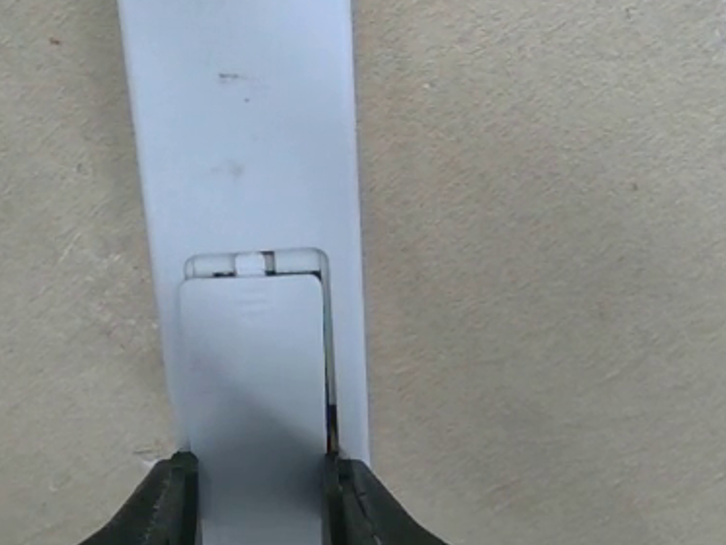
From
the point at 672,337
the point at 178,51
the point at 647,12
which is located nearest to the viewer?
the point at 178,51

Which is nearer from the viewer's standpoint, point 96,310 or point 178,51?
point 178,51

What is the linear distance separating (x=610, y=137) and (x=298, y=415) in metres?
0.076

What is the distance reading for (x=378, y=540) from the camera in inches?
3.81

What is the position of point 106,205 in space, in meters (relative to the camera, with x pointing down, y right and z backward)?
(-0.012, -0.048, -0.154)

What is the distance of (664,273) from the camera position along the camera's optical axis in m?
0.170

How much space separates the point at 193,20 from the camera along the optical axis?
0.125 meters

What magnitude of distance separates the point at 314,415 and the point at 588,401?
0.062m

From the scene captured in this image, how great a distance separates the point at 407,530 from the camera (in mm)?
100

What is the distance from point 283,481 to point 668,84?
0.325 ft

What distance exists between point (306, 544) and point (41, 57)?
100 mm

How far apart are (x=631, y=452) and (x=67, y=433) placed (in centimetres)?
11.8

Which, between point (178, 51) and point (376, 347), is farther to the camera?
point (376, 347)

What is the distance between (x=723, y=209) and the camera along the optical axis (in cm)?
16.7

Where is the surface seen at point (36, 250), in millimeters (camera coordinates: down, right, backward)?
(-4, -62, -156)

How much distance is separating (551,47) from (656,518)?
0.104m

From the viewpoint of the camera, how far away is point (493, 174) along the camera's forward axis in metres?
0.160

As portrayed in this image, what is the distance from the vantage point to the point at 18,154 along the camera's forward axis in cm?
15.0

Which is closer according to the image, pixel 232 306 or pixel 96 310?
pixel 232 306

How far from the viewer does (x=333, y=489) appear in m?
0.128

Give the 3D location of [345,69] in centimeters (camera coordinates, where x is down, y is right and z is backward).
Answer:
(-3.1, -0.3, -13.0)

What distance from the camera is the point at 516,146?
159 millimetres

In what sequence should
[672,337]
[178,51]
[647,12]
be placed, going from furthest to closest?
1. [672,337]
2. [647,12]
3. [178,51]
